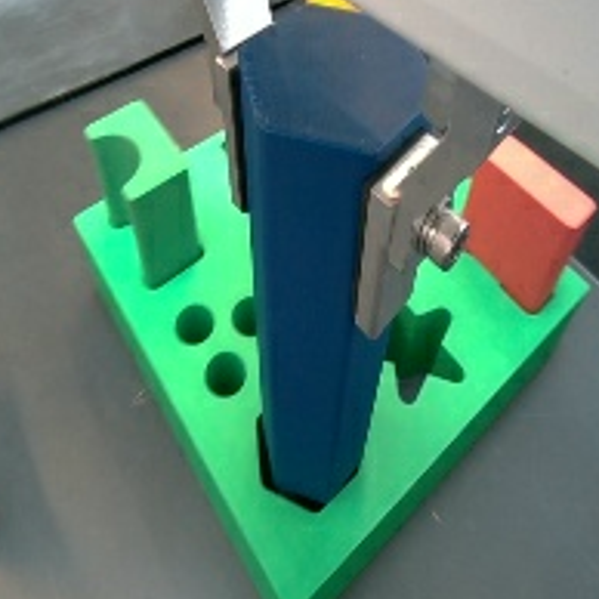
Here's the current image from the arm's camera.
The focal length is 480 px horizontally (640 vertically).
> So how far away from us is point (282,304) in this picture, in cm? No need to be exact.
About 15 centimeters
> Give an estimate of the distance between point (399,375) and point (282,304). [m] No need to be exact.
About 0.18 meters
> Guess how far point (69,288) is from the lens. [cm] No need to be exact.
About 34 centimeters
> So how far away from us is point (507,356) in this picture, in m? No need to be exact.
About 0.26 meters
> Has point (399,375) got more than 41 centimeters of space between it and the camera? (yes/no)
No
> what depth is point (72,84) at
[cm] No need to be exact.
About 45 centimeters
